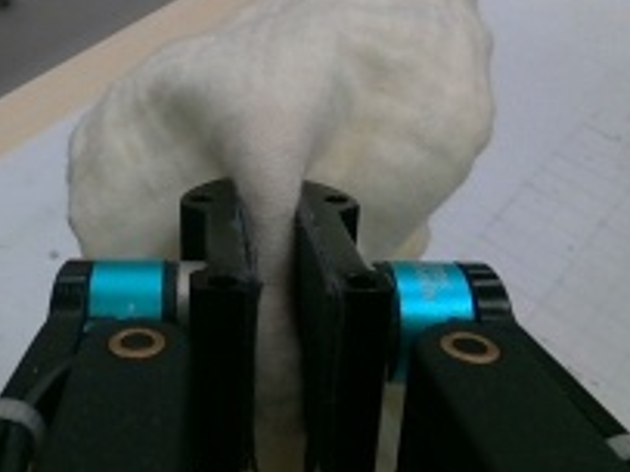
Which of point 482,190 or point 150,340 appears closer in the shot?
point 150,340

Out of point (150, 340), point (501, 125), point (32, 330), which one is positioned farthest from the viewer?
point (501, 125)

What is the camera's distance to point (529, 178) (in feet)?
1.501

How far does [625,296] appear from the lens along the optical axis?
0.404 metres

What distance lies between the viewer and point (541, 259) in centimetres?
41.4

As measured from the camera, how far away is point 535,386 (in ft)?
0.223

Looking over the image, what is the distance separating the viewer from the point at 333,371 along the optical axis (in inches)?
3.22

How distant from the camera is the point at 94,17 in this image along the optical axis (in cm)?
160.9

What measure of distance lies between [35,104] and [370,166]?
41.6cm

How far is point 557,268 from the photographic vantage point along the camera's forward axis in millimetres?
411

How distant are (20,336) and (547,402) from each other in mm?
327

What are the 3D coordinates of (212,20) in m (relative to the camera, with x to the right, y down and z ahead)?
(-0.087, -0.183, 0.558)

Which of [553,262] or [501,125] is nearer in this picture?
[553,262]

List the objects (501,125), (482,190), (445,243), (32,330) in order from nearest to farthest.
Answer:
1. (32,330)
2. (445,243)
3. (482,190)
4. (501,125)

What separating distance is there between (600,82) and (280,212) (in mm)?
487

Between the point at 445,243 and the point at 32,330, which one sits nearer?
the point at 32,330

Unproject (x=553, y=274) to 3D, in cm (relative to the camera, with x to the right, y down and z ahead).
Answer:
(13.1, 2.1, 40.9)

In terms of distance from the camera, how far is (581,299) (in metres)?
0.399

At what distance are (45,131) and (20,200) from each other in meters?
0.064

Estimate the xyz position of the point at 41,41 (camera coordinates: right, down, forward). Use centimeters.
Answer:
(-65.9, -47.0, 152.7)

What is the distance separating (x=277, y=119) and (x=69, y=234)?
0.309 meters

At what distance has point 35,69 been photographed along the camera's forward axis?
1454mm

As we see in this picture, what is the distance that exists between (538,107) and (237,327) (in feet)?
1.537
